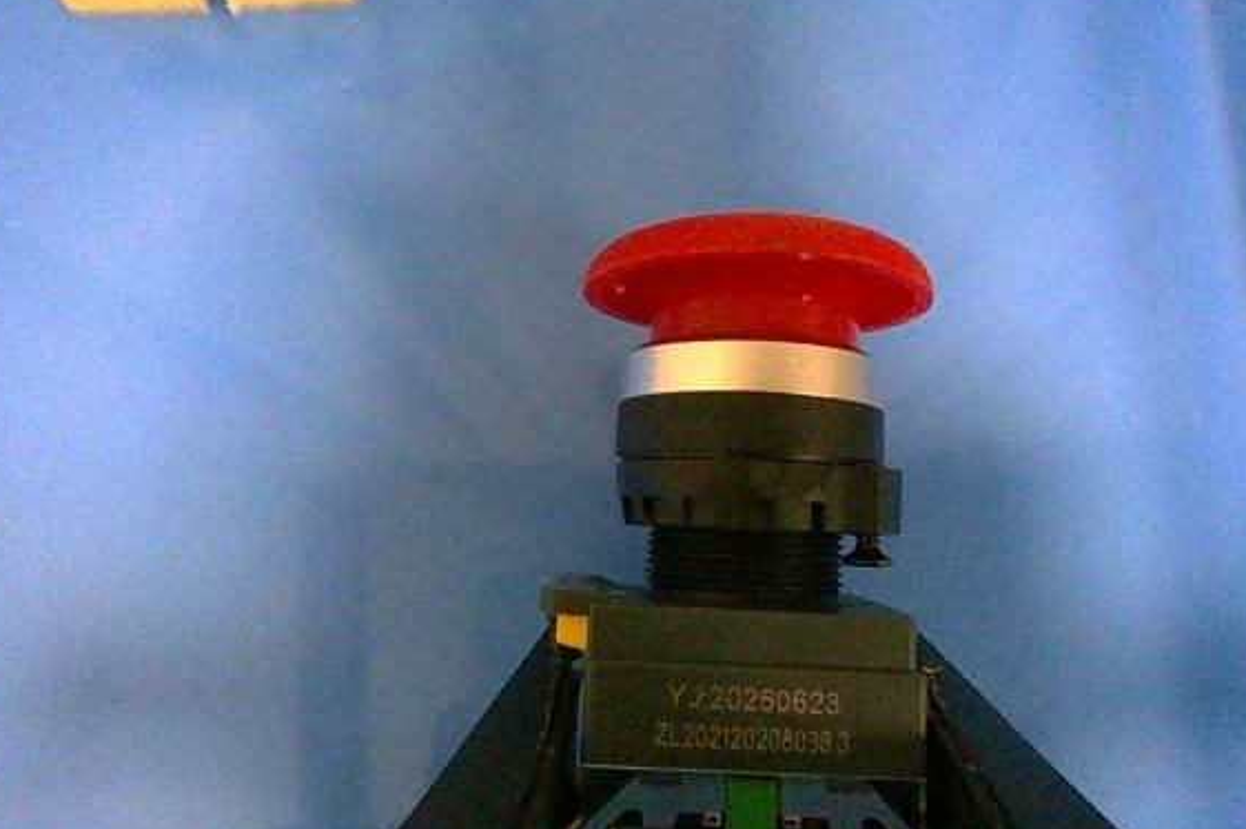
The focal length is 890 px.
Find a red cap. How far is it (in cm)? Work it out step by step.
Position in the image: (763, 275)
Edge pixels: (586, 274), (932, 283)
Span in pixels = sqrt((932 - 586)^2 + (283 - 274)^2) = 346 px
Actual span ≈ 3.5 cm
Distance from the camera = focal length * actual span / span in pixels = 890 * 3.5 / 346 = 9.0 cm
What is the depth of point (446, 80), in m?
0.12
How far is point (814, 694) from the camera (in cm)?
7.8
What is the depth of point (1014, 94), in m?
0.13
